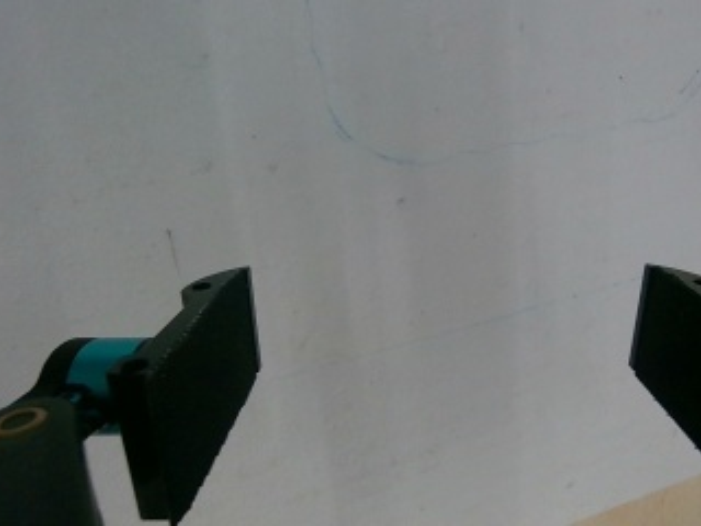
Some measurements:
Query: In terms of depth, which comes first from the camera: point [524, 481] or point [220, 393]? Return JSON.
Result: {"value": "point [220, 393]"}
Query: In this picture, how far from the camera is point [274, 417] (centimeters)? No need to be exact. Return JSON.
Result: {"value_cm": 20}
Query: Give me the range from the camera to point [187, 399]. In centimeters, please. No need to be exact. Return JSON.
Result: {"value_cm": 8}
Query: Tell me the distance from the viewpoint to point [401, 424]. In centimeters, please. No need to be exact. Return JSON.
Result: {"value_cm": 21}
Query: How far does the camera sit from point [294, 36] (centimeters)? No need to be exact. Return JSON.
Result: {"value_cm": 17}
Query: What's the distance to point [447, 360] from the camera position (centimeters)? No need to be exact. Return JSON.
Result: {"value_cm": 21}
Query: How far is it from point [220, 393] over to point [401, 424] (centimeters)? No need to be exact. Return JSON.
Result: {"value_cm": 14}
